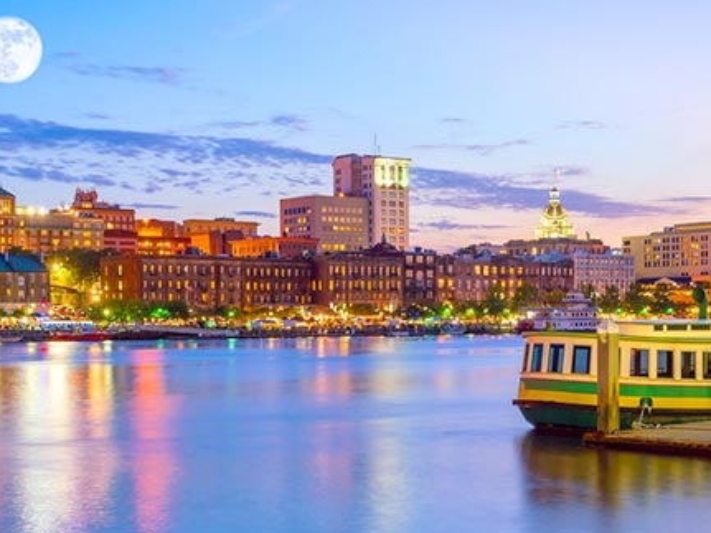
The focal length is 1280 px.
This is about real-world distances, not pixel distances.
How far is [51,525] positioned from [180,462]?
47.0 ft

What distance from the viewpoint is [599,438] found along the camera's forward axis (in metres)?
44.7

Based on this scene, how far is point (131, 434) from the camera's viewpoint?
5976cm

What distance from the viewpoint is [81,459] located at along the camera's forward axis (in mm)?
49882

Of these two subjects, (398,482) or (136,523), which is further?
(398,482)

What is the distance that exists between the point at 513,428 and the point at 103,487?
904 inches

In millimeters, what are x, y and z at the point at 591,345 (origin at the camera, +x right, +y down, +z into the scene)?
(8472, 2837, 46588)

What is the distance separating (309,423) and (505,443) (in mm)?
15342

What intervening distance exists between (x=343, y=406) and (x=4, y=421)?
20794 mm

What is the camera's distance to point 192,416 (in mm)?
69699

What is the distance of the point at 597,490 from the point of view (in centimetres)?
3841

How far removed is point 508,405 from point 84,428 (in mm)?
25287

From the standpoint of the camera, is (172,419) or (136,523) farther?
(172,419)

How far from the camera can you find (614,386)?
44.8 meters

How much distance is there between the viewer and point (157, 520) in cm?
3616

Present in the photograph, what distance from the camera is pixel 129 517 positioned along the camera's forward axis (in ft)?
120

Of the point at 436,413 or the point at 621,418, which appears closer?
the point at 621,418

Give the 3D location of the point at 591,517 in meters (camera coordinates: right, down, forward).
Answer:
(6.30, 6.70, 34.87)

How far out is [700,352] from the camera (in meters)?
47.0

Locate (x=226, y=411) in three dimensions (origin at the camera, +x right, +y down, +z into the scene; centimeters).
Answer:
(-735, 827, 7321)

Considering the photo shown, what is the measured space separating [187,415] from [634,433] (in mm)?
32747

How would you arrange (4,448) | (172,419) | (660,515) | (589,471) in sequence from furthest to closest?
(172,419) → (4,448) → (589,471) → (660,515)

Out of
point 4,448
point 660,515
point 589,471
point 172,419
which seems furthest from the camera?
point 172,419
